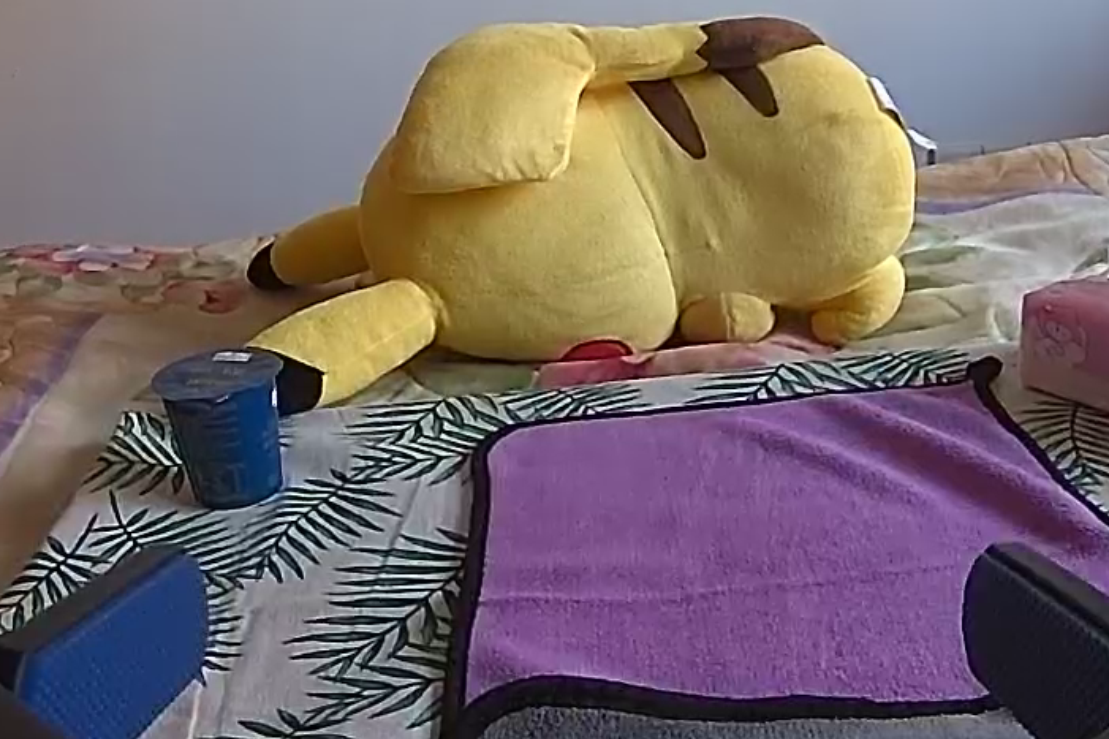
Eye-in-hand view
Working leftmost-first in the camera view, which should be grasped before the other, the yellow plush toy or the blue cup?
the blue cup

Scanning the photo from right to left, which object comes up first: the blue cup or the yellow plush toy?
the yellow plush toy

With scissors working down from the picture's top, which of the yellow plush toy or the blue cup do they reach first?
the yellow plush toy

